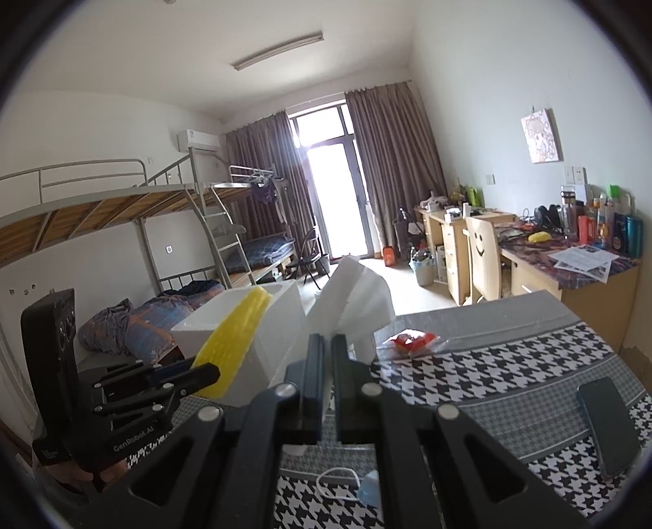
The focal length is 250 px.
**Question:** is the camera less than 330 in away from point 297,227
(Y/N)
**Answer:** Y.

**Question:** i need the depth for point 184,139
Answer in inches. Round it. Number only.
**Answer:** 103

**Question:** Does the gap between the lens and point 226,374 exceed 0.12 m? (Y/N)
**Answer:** Y.

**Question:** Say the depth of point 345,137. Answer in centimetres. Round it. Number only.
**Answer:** 342

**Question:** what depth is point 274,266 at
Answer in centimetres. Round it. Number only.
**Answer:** 309

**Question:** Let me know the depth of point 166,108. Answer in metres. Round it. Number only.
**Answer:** 2.30

